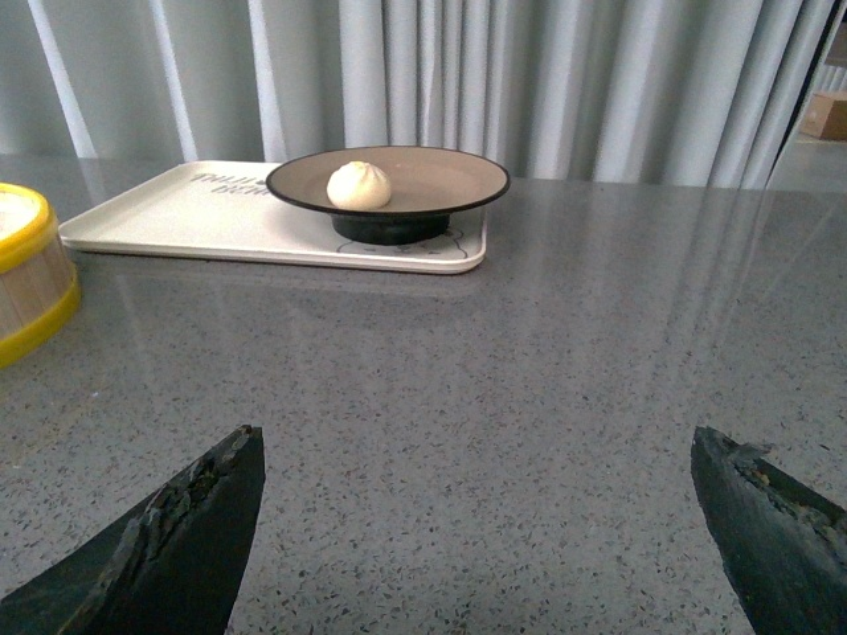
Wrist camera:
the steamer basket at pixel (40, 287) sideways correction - left: 0.251 m
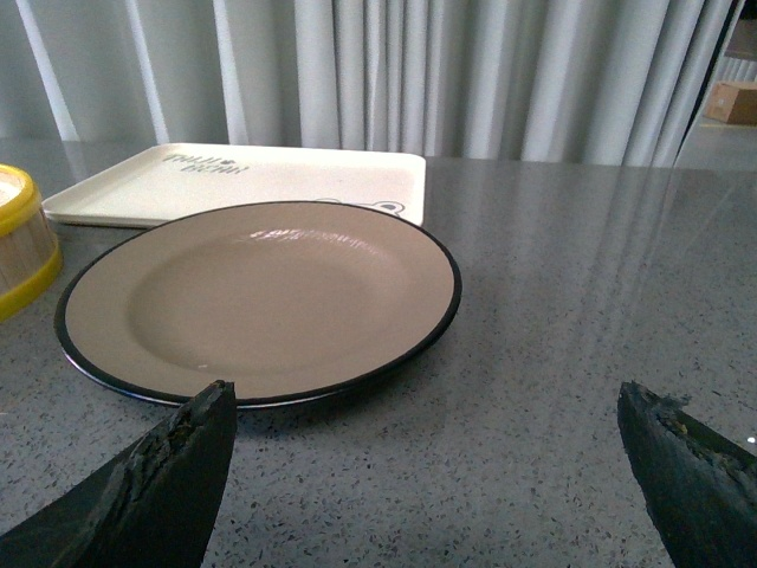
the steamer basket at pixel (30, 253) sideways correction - left: 0.260 m
